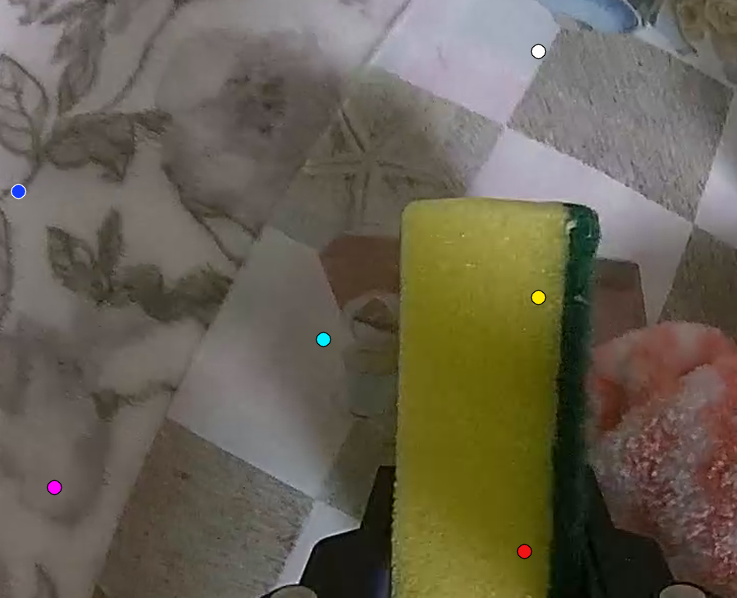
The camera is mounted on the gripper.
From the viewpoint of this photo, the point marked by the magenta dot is 0.167 meters away.
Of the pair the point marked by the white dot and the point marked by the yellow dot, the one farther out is the point marked by the white dot.
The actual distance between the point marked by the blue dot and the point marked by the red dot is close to 0.195 meters.
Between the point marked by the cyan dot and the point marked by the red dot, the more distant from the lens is the point marked by the cyan dot.
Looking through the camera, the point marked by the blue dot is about 0.191 meters away.
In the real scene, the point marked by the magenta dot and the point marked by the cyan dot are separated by 0.096 meters, point to point.
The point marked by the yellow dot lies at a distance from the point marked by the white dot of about 0.135 meters.
